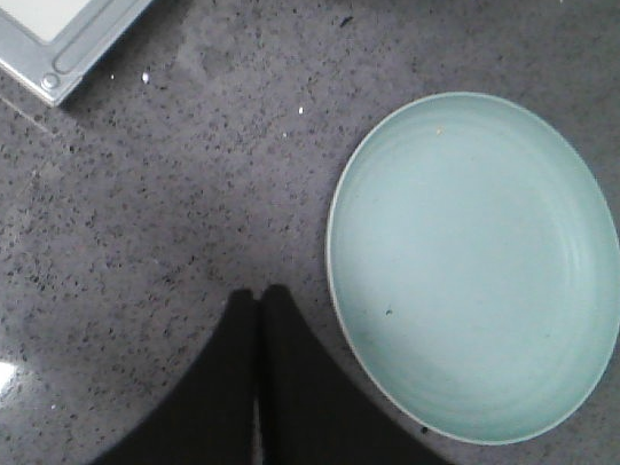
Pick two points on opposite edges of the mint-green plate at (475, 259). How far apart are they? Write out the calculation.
Physical span ≈ 19.8 cm
Edges: (419, 100), (531, 436)
Span in the image = sqrt((531 - 419)^2 + (436 - 100)^2) = 354 px
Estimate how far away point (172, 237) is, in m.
0.30
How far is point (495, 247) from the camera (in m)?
0.36
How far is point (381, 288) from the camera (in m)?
0.33
